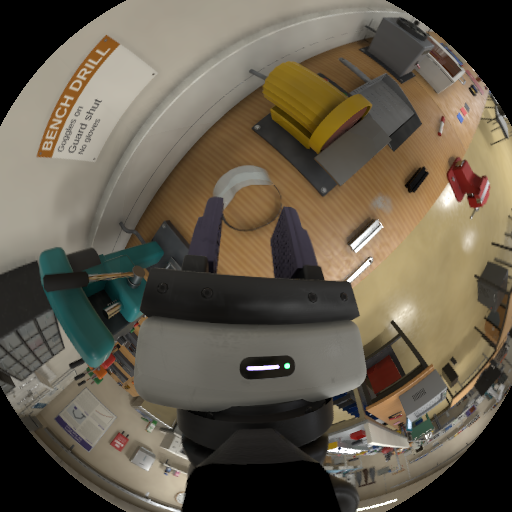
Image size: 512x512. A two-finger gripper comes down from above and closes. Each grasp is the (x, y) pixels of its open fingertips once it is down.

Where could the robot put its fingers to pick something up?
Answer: [[354, 228], [374, 238]]

